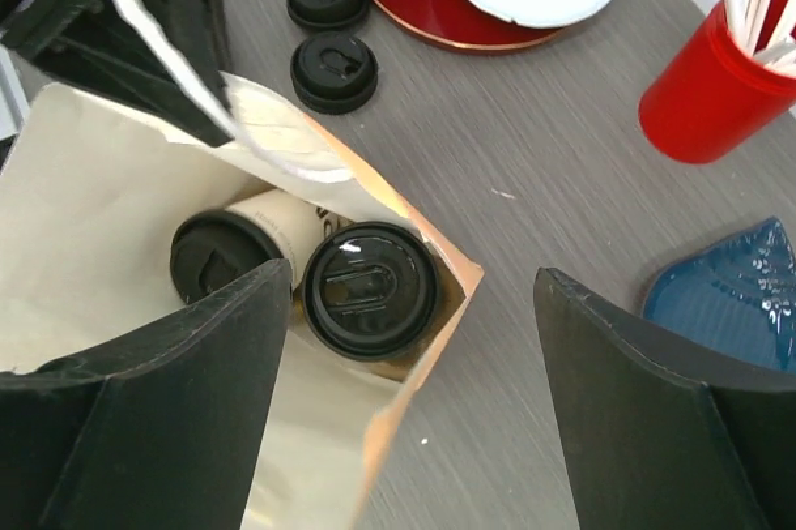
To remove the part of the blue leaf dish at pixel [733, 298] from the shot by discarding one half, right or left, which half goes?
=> right
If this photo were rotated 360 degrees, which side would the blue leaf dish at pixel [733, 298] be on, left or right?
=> right
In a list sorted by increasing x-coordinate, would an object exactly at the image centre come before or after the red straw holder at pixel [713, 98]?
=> before
